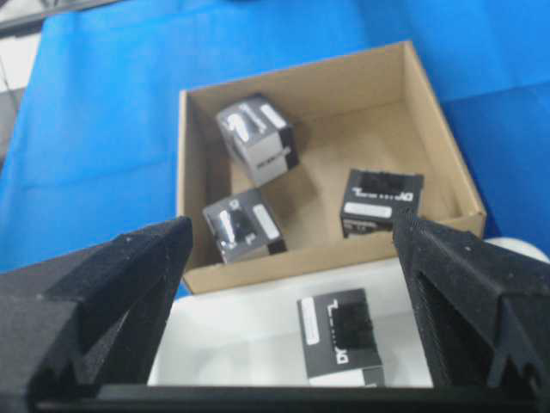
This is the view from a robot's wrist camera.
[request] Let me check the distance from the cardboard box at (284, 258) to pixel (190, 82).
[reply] Approx. 31.2 centimetres.
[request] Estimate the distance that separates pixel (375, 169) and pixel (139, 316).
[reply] Approx. 40.2 centimetres.
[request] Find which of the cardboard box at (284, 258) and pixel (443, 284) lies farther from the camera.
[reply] The cardboard box at (284, 258).
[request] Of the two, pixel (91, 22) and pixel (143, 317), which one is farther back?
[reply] Pixel (91, 22).
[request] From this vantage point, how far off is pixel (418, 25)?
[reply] Approx. 61.3 centimetres.
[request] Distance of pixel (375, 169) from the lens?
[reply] Approx. 50.8 centimetres.
